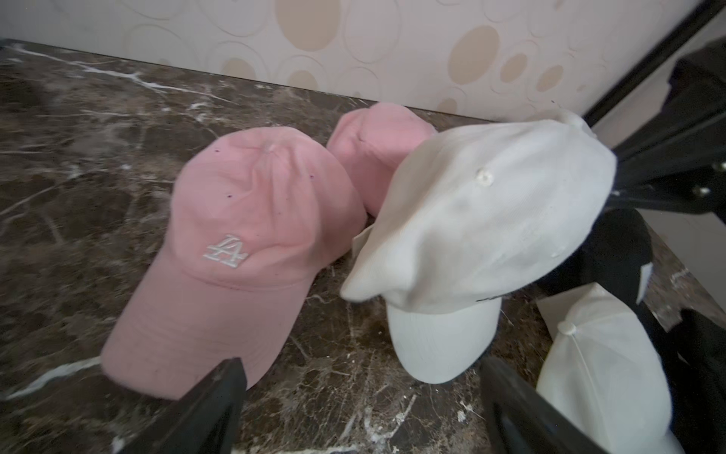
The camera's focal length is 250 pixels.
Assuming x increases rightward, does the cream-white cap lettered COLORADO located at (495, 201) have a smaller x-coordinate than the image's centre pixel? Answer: no
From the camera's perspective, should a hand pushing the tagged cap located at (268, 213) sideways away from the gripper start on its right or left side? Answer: right
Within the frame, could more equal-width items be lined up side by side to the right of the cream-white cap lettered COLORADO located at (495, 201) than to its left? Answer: no
